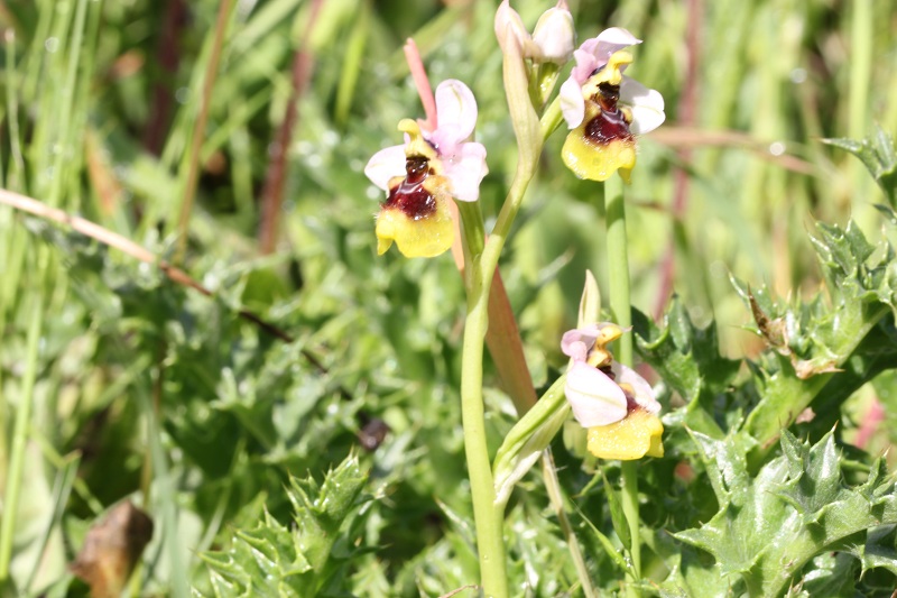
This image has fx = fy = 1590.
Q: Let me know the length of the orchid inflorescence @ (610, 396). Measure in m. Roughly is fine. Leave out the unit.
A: 0.02
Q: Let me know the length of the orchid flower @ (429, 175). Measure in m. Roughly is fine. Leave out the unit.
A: 0.03
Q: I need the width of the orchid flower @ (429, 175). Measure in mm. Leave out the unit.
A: 19
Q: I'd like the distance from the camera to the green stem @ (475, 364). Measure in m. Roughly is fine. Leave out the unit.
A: 0.26
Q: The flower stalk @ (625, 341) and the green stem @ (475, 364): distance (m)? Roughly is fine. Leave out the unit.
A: 0.03
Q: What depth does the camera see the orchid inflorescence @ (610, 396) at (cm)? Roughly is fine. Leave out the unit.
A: 26
